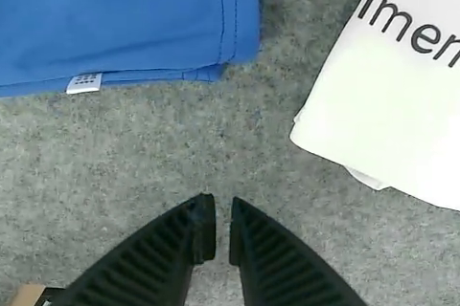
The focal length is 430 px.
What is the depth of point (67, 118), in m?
0.23
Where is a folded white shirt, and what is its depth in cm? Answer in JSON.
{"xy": [437, 79], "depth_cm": 20.5}
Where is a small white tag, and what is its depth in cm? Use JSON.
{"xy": [84, 81], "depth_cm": 20.9}
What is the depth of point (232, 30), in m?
0.20
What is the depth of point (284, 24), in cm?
21.5
